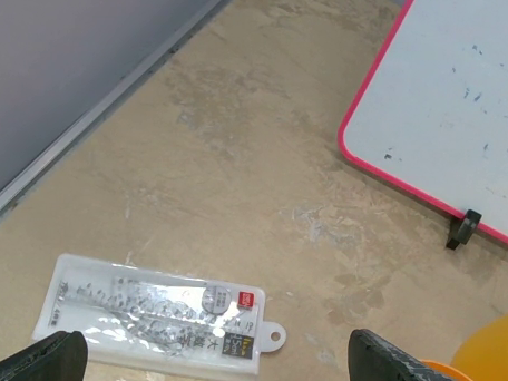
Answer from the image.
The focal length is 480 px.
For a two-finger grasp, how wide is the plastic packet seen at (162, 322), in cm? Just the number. 7.8
